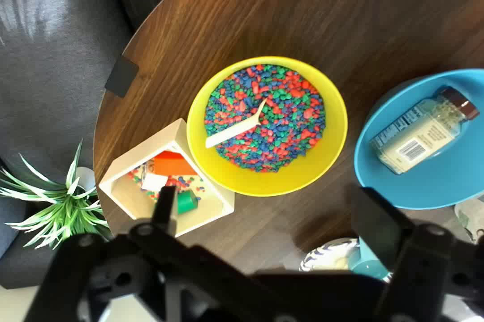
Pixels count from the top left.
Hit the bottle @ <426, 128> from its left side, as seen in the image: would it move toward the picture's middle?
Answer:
No.
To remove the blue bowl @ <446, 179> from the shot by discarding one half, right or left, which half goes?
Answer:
Right.
